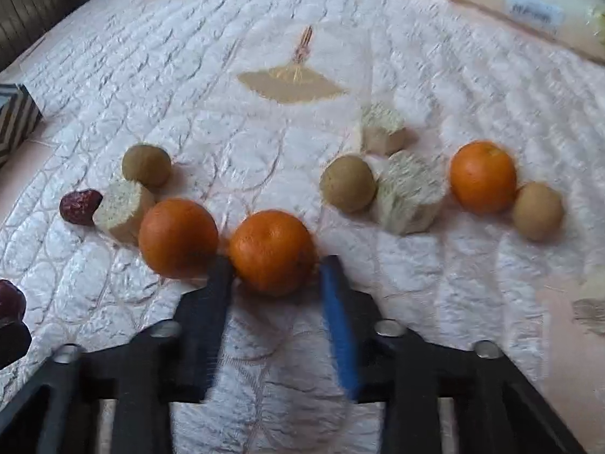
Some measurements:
(1) Measured from the camera, is the orange at pixel (271, 250) closer or farther than the pale quilted cover at pixel (148, 62)?
Options: closer | farther
Solution: closer
(2) The orange at pixel (271, 250) stays where it is. Does the pale quilted cover at pixel (148, 62) need to move up or down in the image to get there?
Options: down | up
Solution: down
(3) in this photo, which way does the pale quilted cover at pixel (148, 62) have to slide to end up at the orange at pixel (271, 250): right or left?
Options: right | left
Solution: right
(4) Is the width of the orange at pixel (271, 250) under 6.6 cm?
Options: No | Yes
Solution: Yes
